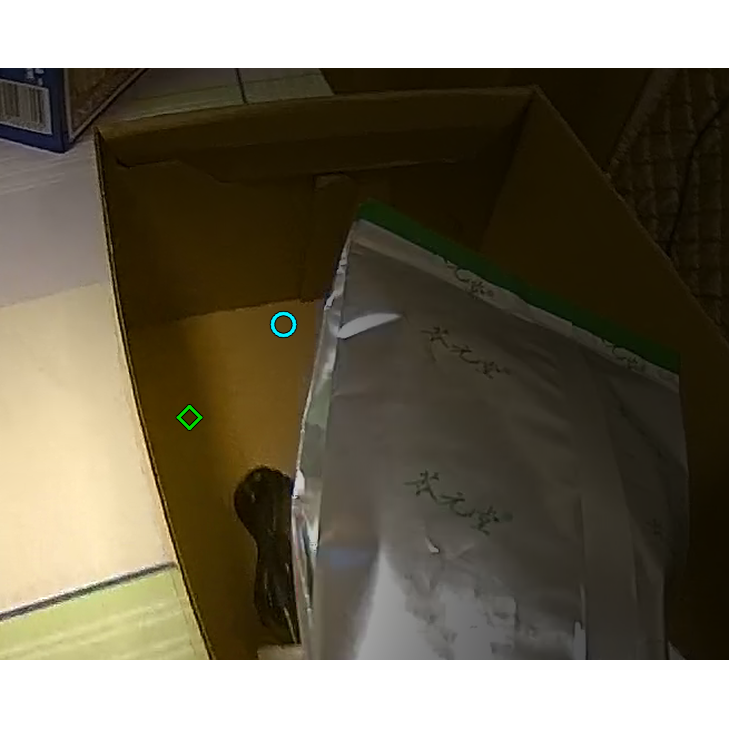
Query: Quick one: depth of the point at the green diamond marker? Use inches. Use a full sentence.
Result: The camera is separated from the point at the green diamond marker by 15.2 inches.
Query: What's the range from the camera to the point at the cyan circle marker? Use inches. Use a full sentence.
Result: The z-distance from the camera to the point at the cyan circle marker is 17.0 inches.
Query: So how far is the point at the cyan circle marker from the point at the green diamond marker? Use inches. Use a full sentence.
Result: The distance of the point at the cyan circle marker from the point at the green diamond marker is about 3.0 inches.
